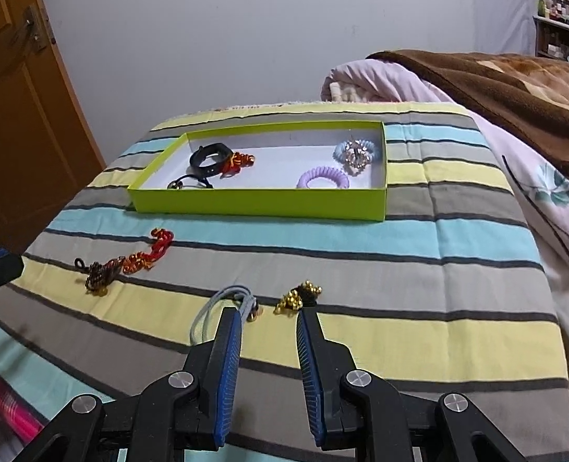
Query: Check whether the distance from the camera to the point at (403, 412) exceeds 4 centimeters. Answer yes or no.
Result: yes
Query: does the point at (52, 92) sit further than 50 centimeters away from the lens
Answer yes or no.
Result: yes
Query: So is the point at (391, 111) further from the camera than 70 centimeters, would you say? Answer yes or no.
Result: no
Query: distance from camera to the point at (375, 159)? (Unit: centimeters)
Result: 35.2 centimeters
